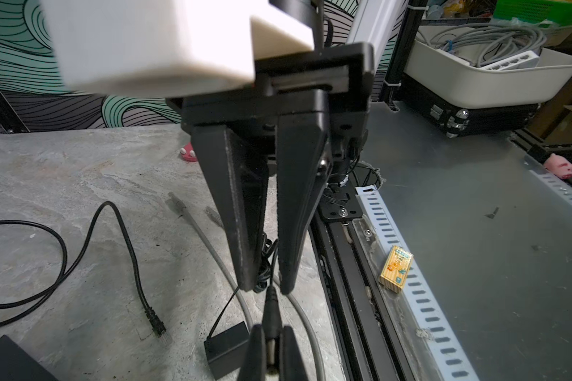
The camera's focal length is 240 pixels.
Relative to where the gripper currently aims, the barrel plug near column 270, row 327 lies 0.2cm to the right and 0.5cm up.
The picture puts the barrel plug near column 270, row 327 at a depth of 9.3cm.
